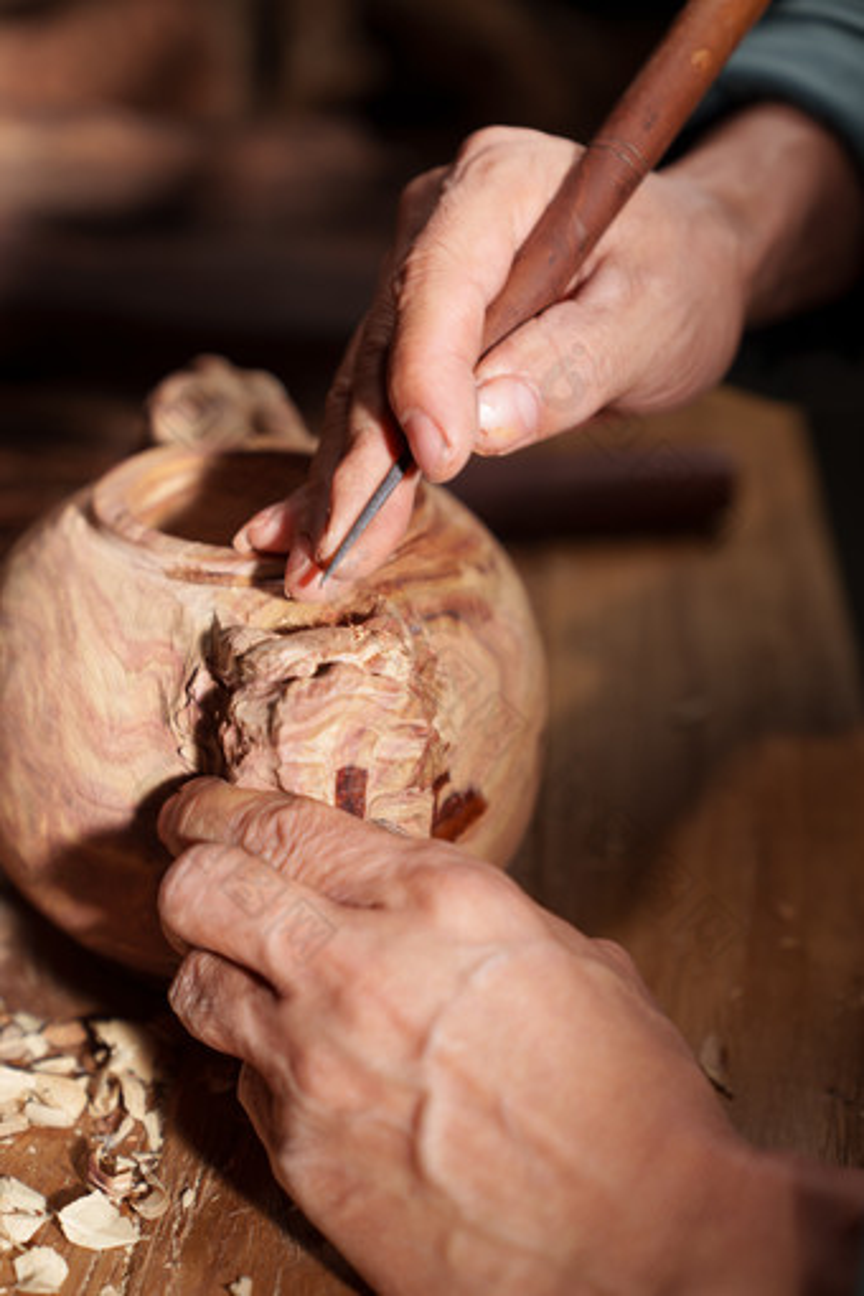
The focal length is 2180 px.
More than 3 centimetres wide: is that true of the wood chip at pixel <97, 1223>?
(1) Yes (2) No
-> (2)
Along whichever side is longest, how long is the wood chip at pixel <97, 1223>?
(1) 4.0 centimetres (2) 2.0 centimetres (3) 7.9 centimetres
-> (2)
